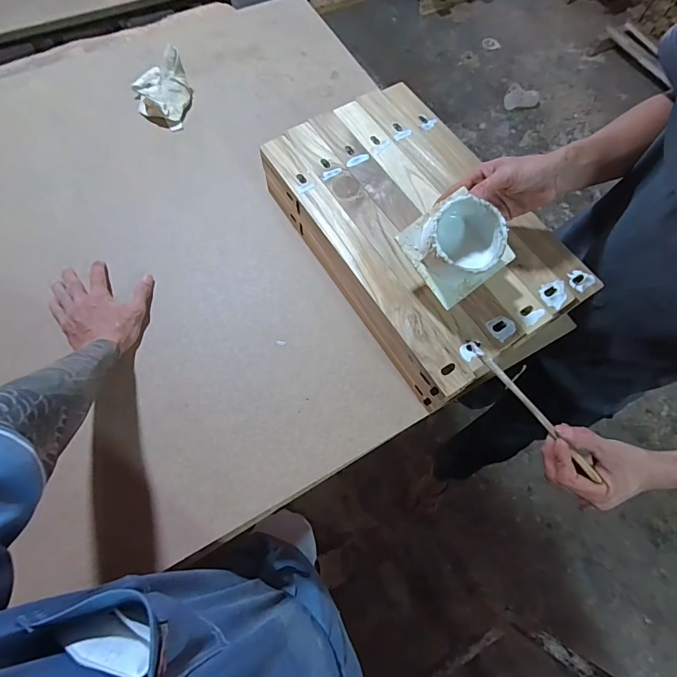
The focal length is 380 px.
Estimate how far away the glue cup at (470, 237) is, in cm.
43.2
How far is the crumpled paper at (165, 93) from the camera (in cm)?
69.5
